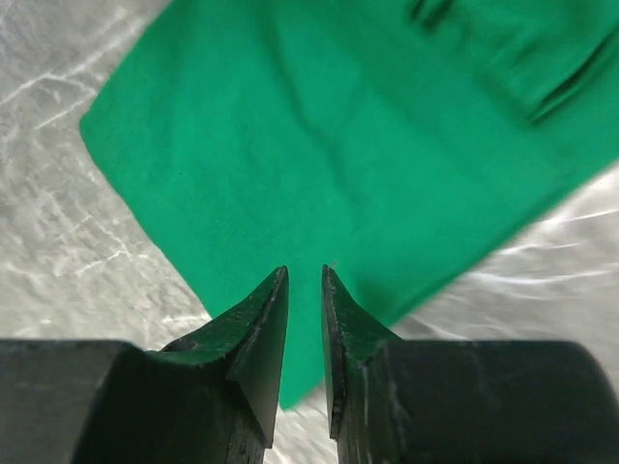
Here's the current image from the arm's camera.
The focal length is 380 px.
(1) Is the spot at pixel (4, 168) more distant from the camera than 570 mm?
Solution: No
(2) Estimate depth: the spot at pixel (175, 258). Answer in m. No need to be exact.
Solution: Around 0.22 m
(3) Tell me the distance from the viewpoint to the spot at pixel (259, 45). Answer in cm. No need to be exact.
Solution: Around 19 cm
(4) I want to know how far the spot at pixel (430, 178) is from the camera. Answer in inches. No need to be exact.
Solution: Around 7 in
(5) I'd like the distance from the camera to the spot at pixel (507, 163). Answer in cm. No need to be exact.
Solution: Around 16 cm
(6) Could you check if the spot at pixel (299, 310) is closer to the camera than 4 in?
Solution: No
